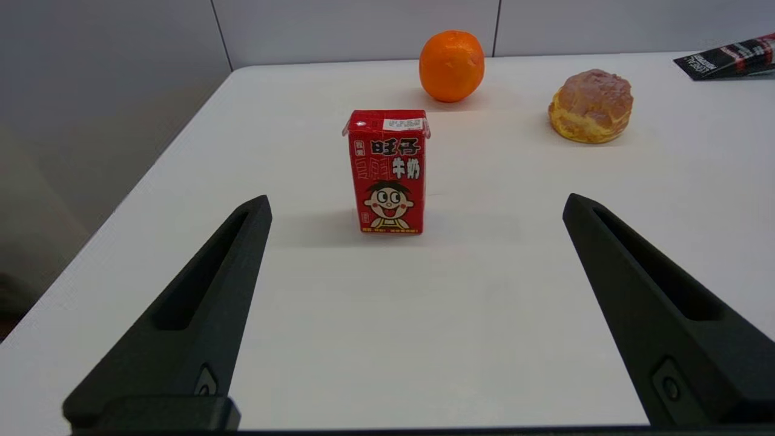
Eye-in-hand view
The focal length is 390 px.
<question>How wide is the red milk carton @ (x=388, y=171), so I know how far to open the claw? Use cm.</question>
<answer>Roughly 4.8 centimetres</answer>
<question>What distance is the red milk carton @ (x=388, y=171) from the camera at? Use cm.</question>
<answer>Roughly 26.1 centimetres</answer>
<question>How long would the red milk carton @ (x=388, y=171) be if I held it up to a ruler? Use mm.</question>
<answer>Roughly 89 millimetres</answer>
